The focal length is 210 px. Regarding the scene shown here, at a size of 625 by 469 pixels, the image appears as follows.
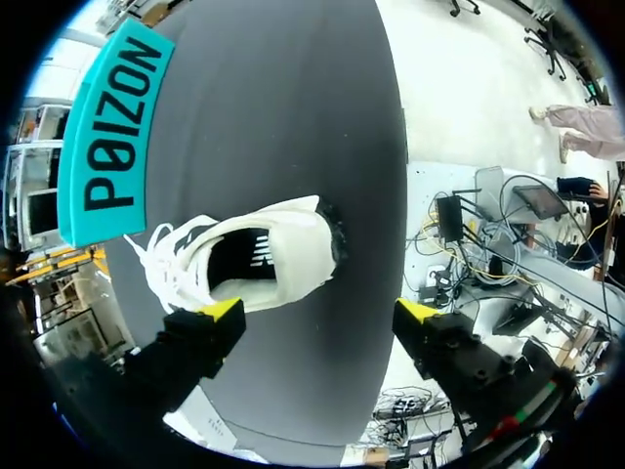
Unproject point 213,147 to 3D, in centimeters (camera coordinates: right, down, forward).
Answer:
(-13.5, -10.9, 23.2)

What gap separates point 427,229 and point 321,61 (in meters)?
0.81

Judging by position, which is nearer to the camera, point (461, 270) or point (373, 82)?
point (373, 82)

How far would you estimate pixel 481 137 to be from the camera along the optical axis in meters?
0.76

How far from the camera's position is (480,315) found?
607 mm

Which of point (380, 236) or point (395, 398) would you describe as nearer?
point (380, 236)

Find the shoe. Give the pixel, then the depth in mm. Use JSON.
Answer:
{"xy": [257, 255], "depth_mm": 199}

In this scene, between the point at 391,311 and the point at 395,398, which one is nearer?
the point at 391,311

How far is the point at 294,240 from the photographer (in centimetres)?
12.0

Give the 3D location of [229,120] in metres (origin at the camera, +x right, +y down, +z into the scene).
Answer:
(-0.113, -0.142, 0.223)

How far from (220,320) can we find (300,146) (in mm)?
194

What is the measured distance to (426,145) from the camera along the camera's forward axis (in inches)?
32.45

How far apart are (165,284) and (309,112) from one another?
26.0 centimetres

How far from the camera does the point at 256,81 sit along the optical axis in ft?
0.69

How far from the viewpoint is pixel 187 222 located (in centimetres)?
25.5

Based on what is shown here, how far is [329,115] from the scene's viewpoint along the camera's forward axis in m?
0.20

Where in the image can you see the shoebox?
(113, 136)

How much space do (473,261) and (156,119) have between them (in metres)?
1.18

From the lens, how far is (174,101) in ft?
0.76
